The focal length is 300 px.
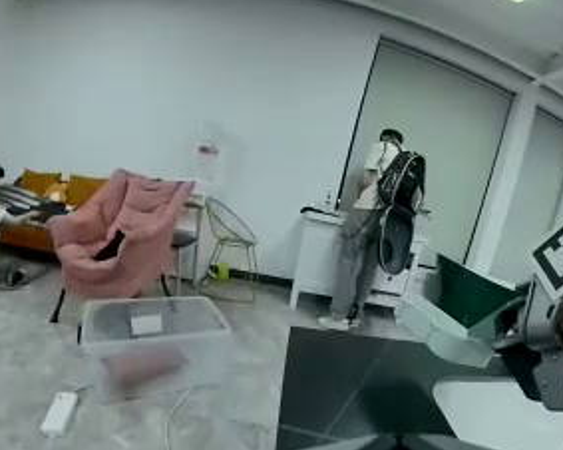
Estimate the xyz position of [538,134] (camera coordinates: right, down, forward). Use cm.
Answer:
(273.6, -121.2, 258.2)

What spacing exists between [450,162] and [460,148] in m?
0.193

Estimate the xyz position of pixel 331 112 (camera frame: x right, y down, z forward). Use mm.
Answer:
(406, -1033, 2750)

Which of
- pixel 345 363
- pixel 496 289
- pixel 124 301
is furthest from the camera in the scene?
pixel 496 289

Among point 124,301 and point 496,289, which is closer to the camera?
point 124,301

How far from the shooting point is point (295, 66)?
2739mm

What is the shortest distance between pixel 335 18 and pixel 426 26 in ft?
2.753

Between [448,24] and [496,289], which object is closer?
[496,289]

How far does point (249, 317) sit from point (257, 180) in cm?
123.4

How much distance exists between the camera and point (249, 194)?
2.825m

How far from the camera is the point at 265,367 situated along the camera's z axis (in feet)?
5.112

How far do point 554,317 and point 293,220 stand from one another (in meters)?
2.673

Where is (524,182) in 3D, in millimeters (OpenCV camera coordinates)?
(2610, -625, 2653)

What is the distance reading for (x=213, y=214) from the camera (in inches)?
107.34

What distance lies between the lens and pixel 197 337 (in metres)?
1.292

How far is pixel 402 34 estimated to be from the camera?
264.1cm

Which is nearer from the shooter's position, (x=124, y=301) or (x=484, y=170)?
(x=124, y=301)

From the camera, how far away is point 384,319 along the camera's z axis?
2.397 meters

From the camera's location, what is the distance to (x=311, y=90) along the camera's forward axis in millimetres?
2747

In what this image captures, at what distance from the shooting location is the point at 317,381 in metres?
0.312

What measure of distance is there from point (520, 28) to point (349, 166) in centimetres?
209.7

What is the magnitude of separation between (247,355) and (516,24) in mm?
3439

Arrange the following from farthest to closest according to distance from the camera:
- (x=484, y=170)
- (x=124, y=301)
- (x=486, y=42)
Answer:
(x=484, y=170) > (x=486, y=42) > (x=124, y=301)
